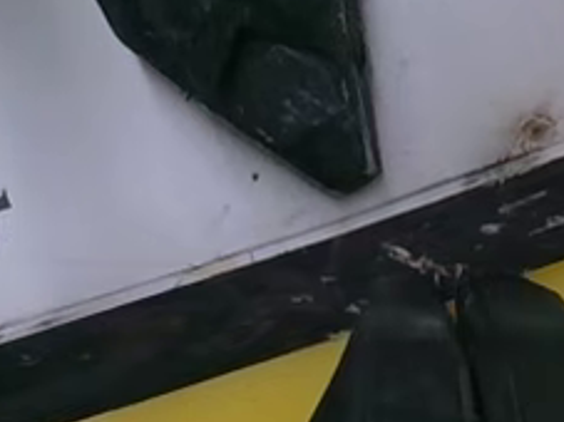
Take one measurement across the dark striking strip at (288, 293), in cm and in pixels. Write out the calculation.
Physical size ≈ 1.0 cm
Edge pixels: (277, 257), (306, 346)
Size in pixels = √((306 − 277)² + (346 − 257)²) = 94 px
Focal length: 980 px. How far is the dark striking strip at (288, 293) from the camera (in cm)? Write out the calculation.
Depth = focal length × physical size / size in pixels = 980 × 1.0 / 94 = 10.4 cm
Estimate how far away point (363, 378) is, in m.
0.074
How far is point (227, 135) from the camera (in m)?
0.106
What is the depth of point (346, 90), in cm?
10.0
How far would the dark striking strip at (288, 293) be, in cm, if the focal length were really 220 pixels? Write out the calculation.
Depth = focal length × physical size / size in pixels = 220 × 1.0 / 94 = 2.3 cm
